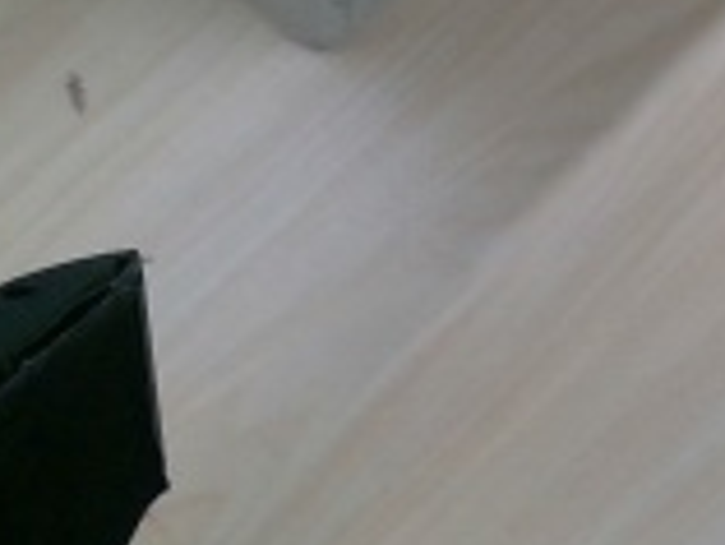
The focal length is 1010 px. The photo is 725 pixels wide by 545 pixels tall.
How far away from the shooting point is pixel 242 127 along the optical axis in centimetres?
36.4

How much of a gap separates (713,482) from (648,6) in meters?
0.16

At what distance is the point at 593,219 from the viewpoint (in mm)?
323

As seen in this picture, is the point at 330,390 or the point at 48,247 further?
the point at 48,247

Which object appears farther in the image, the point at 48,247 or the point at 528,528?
the point at 48,247

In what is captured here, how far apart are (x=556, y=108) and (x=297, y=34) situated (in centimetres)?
8.9

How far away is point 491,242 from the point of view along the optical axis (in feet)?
1.09

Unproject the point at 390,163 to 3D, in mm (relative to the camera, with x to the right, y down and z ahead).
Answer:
(11, -37, 346)

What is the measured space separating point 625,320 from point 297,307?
0.367ft

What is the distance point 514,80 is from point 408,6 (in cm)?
4.6

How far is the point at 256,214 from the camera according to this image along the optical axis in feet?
1.18

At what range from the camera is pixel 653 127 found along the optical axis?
31.8 cm

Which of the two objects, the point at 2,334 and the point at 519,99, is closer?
the point at 2,334

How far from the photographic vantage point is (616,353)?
1.044ft

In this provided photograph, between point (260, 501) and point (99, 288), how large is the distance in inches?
10.81

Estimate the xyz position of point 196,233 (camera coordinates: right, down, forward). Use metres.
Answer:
(-0.056, -0.014, 0.367)

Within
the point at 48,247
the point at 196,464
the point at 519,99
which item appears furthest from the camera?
the point at 48,247

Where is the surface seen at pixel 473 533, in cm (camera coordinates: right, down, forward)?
(3.7, 8.5, 33.0)

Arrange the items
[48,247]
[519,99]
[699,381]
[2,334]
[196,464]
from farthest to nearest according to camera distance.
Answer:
[48,247] → [196,464] → [519,99] → [699,381] → [2,334]

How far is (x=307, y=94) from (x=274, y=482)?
0.438 feet

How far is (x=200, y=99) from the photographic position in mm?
370

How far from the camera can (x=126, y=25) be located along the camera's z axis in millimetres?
381

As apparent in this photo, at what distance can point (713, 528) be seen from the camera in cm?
30.6
